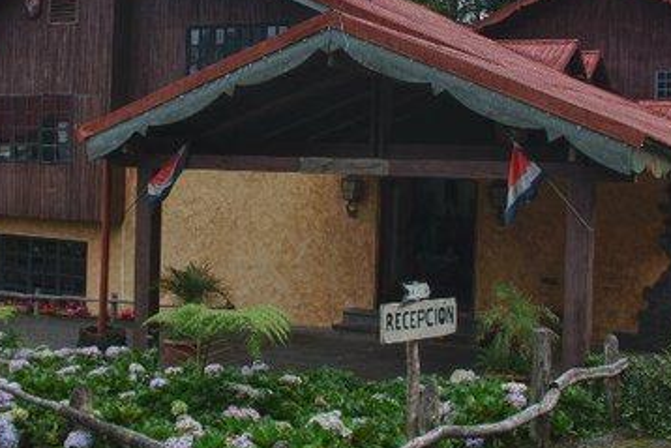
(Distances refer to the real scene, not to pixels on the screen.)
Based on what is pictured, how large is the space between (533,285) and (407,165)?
4.70 metres

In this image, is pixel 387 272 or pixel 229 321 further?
pixel 387 272

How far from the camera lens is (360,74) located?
10.7 metres

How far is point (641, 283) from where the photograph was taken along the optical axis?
13857 mm

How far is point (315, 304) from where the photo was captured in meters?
16.8

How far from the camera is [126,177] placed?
18532mm

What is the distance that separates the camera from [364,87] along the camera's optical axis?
464 inches

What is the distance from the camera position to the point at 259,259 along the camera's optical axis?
17.3 m

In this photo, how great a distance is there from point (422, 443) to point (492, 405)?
161 cm

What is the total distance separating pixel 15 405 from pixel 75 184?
10259mm

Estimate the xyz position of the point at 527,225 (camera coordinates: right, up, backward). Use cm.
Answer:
(264, -2, -1468)

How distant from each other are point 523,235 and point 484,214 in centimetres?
61

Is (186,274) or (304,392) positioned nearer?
(304,392)

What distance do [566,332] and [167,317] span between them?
3.66m

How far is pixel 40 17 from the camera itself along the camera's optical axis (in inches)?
759

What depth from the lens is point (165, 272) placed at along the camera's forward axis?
58.3 ft

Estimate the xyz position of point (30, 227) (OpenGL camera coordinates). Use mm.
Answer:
(-5951, -75, -20408)

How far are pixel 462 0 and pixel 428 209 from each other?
150ft

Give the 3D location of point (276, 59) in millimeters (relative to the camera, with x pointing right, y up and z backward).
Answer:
(-574, 1602, -10143)

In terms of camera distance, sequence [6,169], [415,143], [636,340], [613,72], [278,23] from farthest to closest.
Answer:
1. [613,72]
2. [6,169]
3. [278,23]
4. [636,340]
5. [415,143]

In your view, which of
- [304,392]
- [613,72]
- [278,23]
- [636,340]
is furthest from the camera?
[613,72]

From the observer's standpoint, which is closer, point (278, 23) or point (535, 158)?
point (535, 158)

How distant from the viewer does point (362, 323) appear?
16.1 meters
